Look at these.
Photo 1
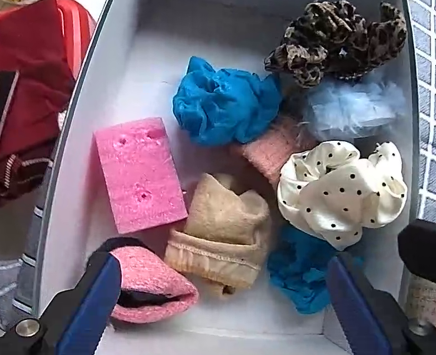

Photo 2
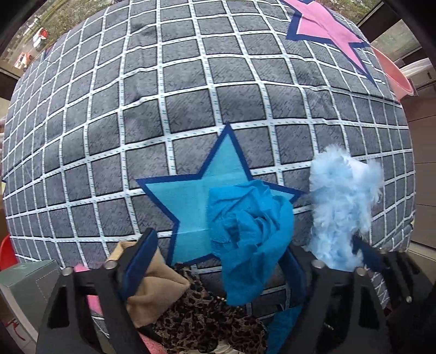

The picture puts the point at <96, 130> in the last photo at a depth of 152 millimetres.
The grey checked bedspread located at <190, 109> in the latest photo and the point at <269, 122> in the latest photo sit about 78 millimetres from each other.
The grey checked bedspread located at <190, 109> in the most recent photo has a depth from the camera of 151 millimetres.
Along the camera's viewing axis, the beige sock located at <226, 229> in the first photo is 212 millimetres out.
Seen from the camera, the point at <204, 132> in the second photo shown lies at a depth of 153 millimetres.
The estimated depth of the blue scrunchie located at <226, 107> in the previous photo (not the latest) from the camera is 194 millimetres.
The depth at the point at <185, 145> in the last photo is 154 millimetres.
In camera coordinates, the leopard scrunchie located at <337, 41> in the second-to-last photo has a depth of 182 millimetres.
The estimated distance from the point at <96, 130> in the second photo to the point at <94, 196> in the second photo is 76 millimetres.
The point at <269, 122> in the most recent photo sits 152 millimetres from the camera.
